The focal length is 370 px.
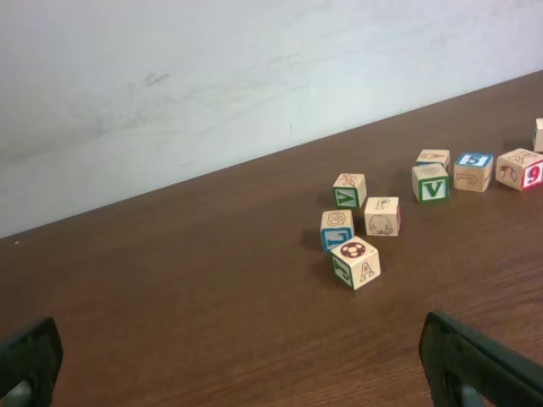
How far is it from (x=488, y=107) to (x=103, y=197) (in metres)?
0.643

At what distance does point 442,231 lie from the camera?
37.5 centimetres

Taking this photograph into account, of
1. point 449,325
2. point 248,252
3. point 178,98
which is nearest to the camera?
point 449,325

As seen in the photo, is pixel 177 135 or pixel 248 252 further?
pixel 177 135

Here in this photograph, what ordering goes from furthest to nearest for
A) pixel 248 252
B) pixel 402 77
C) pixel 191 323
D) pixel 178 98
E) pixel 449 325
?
pixel 402 77 → pixel 178 98 → pixel 248 252 → pixel 191 323 → pixel 449 325

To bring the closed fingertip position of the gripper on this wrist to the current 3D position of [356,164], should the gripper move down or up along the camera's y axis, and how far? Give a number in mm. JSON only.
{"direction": "up", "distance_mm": 90}

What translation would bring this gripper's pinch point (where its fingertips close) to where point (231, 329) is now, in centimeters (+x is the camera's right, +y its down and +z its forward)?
(-2.8, 7.8, 23.0)

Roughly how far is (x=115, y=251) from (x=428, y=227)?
384mm

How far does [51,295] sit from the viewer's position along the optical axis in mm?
426

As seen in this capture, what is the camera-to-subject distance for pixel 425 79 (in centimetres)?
63.8

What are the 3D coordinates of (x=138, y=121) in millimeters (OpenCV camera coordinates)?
(-211, -130, 568)

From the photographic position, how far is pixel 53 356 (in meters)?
0.087

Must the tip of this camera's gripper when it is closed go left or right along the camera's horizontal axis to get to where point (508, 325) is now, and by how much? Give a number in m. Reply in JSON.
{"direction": "right", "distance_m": 0.177}

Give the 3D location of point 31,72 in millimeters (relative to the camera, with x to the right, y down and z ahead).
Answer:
(-348, -189, 502)

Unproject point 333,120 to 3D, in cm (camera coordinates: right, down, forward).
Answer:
(10.4, -14.2, 63.7)

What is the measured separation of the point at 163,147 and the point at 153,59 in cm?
13.8

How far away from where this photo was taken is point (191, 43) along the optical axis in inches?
20.89

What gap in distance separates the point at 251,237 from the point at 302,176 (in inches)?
5.76

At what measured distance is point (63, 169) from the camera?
57.8cm

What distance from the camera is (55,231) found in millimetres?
578

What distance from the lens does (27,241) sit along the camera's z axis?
22.45 inches

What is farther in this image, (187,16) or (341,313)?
(187,16)

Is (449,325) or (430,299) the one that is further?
(430,299)

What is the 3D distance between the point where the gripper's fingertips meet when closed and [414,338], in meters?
0.227

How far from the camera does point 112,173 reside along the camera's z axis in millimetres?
599

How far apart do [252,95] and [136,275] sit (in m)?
0.332

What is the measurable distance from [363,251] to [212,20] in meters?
0.398
